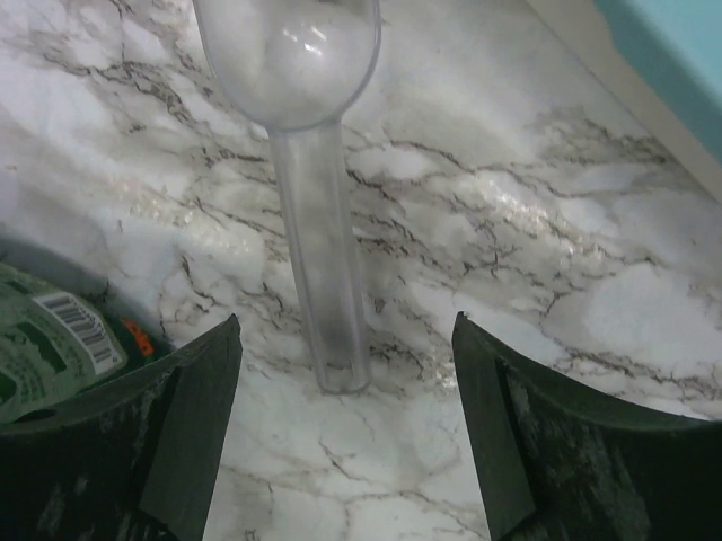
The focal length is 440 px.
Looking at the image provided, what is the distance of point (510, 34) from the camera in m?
0.172

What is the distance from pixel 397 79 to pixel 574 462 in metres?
0.157

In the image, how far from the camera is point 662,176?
0.589 ft

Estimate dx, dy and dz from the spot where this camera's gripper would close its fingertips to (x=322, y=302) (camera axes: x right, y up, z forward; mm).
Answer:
(-10, 8, 25)

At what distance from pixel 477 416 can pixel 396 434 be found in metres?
0.105

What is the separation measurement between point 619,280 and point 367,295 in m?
0.110

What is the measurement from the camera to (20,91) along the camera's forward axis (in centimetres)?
19.3

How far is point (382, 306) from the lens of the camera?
0.663 feet

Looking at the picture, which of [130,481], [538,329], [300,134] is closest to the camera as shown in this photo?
[130,481]

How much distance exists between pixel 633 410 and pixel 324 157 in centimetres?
11.4

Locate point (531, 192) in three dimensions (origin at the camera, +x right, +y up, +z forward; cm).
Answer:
(7.0, 3.4, 18.5)

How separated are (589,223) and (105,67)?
21.7 centimetres

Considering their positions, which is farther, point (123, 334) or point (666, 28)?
point (123, 334)

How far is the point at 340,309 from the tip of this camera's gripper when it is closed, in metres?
0.028

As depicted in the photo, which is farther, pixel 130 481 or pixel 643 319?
pixel 643 319

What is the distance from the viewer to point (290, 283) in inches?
7.99

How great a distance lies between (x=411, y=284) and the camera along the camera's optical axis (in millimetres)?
199

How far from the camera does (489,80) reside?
6.95 inches

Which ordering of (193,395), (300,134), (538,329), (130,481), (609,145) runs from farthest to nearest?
(538,329), (609,145), (300,134), (193,395), (130,481)

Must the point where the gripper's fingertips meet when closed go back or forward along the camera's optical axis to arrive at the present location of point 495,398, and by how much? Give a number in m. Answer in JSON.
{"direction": "back", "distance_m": 0.046}

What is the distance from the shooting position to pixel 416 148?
185mm

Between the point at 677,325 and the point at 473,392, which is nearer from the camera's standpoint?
the point at 473,392

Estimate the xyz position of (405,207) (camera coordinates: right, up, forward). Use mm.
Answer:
(18, 28, 191)

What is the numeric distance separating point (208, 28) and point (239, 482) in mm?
217

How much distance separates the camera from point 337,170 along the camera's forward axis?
0.154 metres

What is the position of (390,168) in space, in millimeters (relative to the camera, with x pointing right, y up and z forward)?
(11, 44, 188)

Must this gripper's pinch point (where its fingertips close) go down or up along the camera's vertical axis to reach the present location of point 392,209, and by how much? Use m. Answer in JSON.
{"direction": "up", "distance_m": 0.047}
